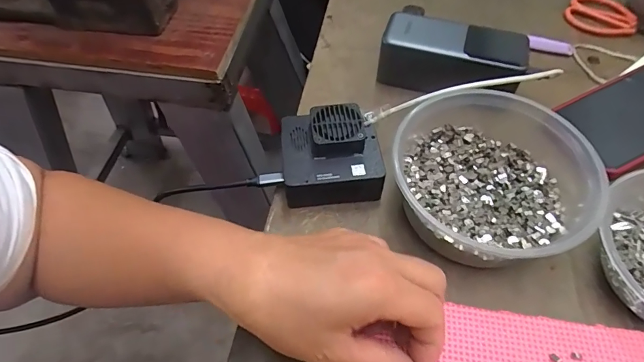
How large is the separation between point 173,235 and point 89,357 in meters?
0.84

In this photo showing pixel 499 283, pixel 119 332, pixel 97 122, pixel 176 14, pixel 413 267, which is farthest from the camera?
pixel 97 122

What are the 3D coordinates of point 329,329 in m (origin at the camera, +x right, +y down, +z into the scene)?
(0.004, 0.075, 0.201)

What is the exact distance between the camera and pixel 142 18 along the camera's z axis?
486 mm

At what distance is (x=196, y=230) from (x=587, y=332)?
0.831 ft

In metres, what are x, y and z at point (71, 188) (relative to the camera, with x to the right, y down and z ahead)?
(-0.182, 0.005, 0.291)

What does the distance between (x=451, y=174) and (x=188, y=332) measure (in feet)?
2.72

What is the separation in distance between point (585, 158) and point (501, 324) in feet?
0.41

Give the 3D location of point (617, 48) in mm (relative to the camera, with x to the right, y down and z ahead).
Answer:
(324, -146, 438)

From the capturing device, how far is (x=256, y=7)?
0.58 meters

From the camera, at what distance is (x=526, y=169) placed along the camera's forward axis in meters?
0.31

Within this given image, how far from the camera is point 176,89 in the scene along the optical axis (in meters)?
0.51

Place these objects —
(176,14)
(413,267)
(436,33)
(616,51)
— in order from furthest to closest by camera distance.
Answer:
1. (176,14)
2. (616,51)
3. (436,33)
4. (413,267)

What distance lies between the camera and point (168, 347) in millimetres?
920

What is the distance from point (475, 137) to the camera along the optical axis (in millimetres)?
325

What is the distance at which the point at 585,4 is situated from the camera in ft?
1.56

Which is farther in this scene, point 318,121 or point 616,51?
point 616,51

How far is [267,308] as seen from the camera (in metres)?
0.20

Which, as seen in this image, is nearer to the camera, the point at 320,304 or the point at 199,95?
the point at 320,304

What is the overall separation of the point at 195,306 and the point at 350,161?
807 millimetres

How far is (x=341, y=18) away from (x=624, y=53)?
0.31m

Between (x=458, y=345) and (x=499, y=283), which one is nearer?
(x=458, y=345)

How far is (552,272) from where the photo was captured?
0.29 meters
